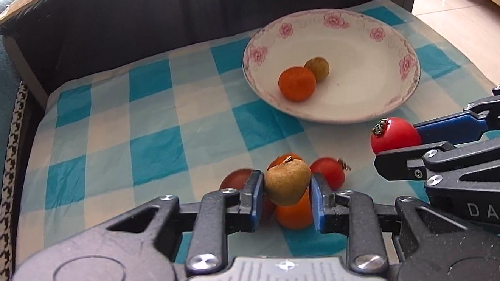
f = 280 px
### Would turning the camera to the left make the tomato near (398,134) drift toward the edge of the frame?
yes

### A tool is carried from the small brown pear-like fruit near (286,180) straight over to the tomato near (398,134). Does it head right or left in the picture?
right

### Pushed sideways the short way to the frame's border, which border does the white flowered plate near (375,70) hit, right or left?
right

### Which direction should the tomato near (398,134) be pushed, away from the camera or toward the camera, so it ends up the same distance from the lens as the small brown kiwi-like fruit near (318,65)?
away from the camera

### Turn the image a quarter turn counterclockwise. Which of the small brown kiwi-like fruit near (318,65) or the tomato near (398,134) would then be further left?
the small brown kiwi-like fruit

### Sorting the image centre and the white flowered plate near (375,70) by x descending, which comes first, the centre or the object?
the object

